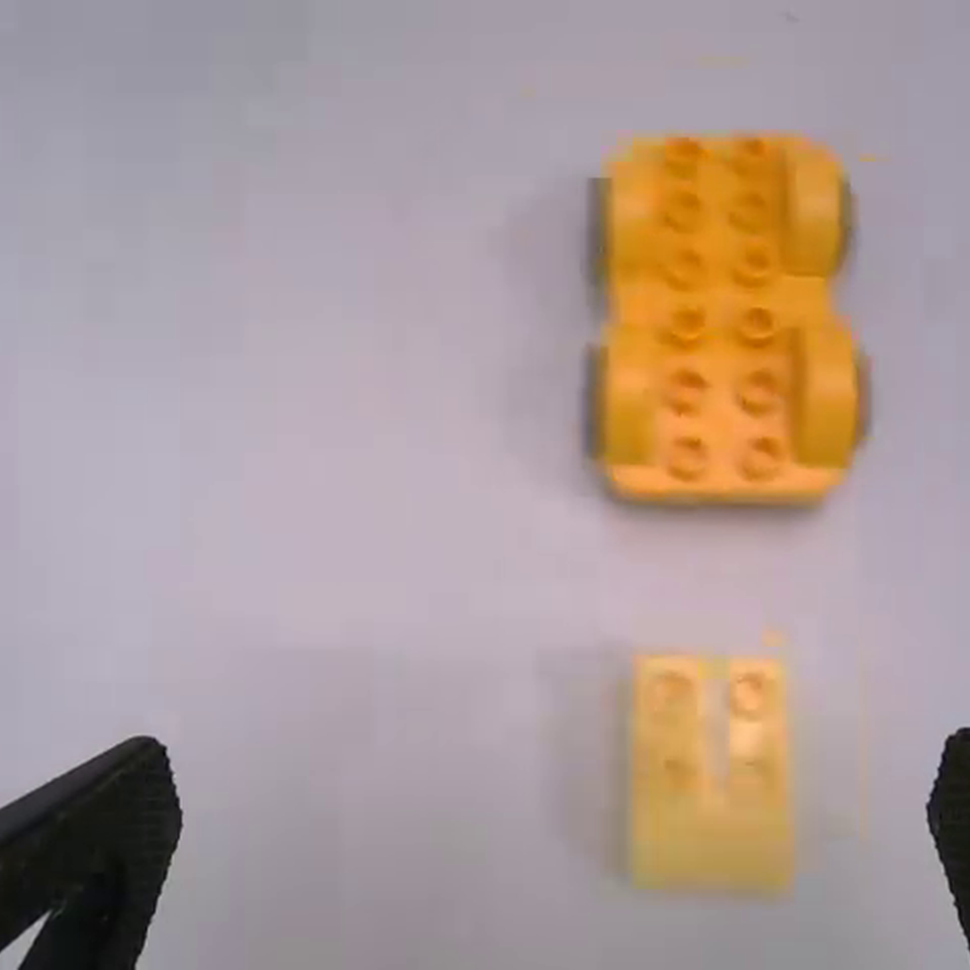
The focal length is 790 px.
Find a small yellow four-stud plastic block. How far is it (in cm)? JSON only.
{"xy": [708, 732], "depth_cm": 16.0}
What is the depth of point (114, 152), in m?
0.240
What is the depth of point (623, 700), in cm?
18.2
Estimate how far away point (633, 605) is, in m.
0.188
